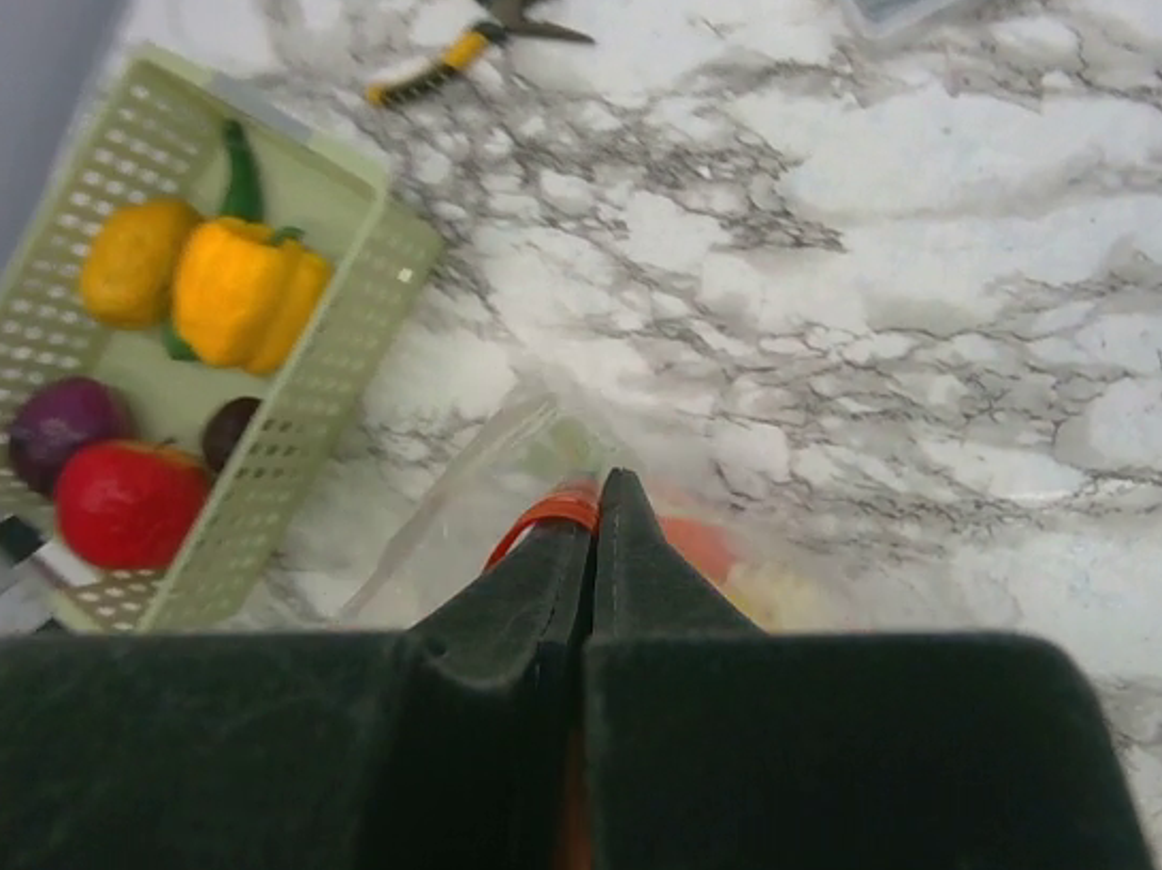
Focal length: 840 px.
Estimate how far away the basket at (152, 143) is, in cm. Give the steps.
Actual size: about 21.9 cm
Edge pixels: (6, 270), (327, 453)
Size in pixels = sqrt((327 - 6)^2 + (453 - 270)^2) = 369 px
Depth = focal length * actual size / size in pixels = 840 * 21.9 / 369 = 49.9 cm
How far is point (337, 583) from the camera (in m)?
0.498
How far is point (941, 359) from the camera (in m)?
0.426
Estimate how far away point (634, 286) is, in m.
0.474
